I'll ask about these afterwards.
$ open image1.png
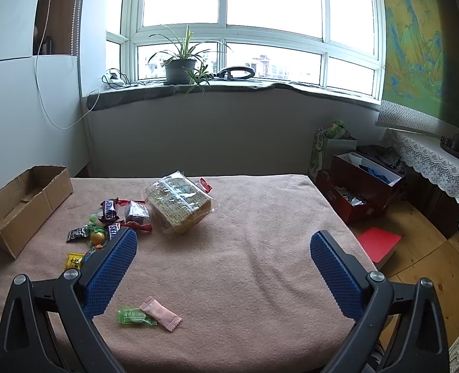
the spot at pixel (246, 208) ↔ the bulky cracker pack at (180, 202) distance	13.3 centimeters.
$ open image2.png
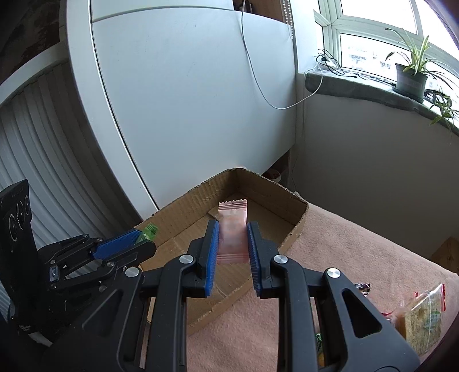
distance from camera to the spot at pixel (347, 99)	46.7 centimeters.
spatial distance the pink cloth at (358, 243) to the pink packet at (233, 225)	24.4 centimeters.
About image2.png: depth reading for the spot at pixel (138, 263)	12.5 centimeters.
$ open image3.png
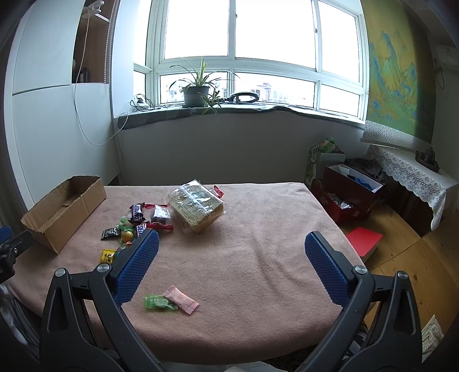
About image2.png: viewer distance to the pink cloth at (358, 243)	22.4 centimeters.
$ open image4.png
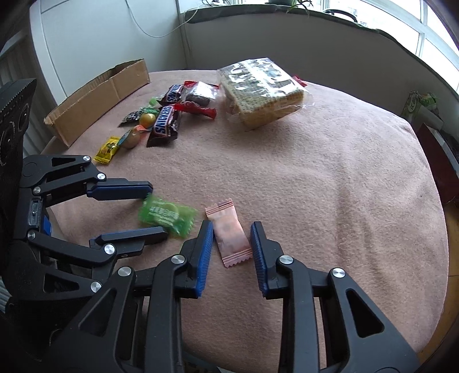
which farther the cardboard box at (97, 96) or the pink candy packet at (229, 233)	The cardboard box.
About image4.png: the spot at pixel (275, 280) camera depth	6.9 centimeters.
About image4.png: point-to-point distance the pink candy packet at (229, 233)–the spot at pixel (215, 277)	3.3 centimeters.
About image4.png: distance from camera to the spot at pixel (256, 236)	10.4 centimeters.
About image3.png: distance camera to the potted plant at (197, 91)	81.3 centimeters.
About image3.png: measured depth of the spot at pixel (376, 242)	50.7 centimeters.
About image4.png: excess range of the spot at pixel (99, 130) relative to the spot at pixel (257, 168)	7.3 centimeters.
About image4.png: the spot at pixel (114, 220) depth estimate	13.6 centimeters.
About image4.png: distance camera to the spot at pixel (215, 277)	10.7 centimeters.
